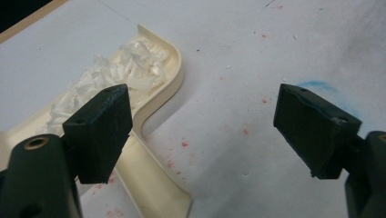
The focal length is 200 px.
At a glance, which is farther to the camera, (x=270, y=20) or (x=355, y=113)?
(x=270, y=20)

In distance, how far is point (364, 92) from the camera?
137mm

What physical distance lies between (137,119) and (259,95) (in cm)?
9.8

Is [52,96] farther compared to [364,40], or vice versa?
[52,96]

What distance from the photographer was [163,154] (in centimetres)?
14.9

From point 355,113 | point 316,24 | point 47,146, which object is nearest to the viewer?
point 47,146

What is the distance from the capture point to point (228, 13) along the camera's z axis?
0.213m

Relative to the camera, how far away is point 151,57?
0.584ft

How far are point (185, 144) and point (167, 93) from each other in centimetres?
4.6

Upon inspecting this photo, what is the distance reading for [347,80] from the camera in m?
0.144

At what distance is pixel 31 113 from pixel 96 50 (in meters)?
0.097

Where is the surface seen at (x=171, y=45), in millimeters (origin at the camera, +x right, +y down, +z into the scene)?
(-19, -58, 178)

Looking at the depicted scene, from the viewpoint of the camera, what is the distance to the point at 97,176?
7.5 cm

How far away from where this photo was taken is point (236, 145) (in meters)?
0.140

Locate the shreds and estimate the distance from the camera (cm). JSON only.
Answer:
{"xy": [118, 72], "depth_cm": 17.1}

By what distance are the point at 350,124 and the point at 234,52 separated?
0.131 m

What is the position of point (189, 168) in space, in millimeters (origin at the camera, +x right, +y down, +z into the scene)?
(-3, 42, 139)

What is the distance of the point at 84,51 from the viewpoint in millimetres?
242
